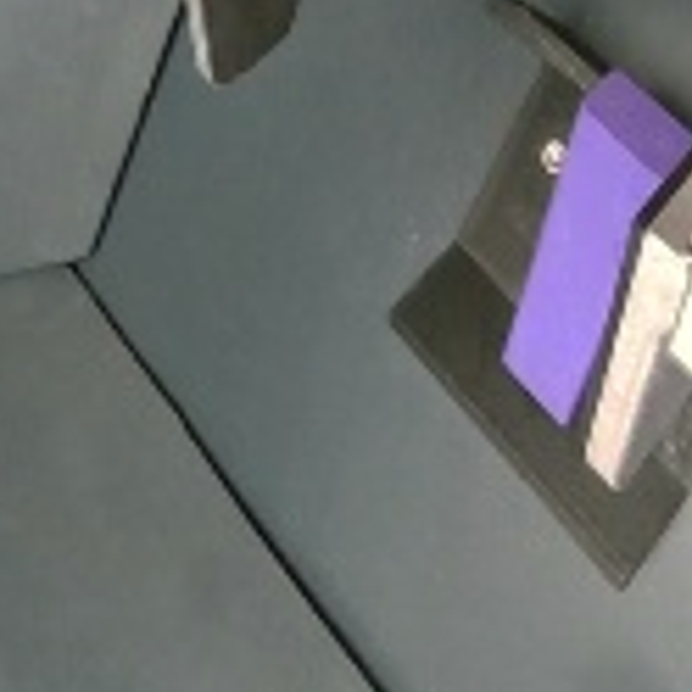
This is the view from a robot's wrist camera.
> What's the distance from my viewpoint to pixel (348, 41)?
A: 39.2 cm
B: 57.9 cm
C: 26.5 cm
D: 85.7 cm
A: 39.2 cm
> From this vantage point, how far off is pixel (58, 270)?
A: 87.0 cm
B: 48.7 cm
B: 48.7 cm
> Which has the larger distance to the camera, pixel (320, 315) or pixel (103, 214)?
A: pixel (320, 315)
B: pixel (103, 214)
B: pixel (103, 214)
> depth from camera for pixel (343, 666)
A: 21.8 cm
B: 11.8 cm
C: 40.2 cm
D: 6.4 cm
C: 40.2 cm
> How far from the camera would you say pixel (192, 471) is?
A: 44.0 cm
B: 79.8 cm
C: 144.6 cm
A: 44.0 cm
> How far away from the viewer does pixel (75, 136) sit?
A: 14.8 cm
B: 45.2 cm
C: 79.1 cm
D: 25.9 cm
B: 45.2 cm
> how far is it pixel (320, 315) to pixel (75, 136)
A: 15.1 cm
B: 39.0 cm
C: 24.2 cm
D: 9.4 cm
A: 15.1 cm
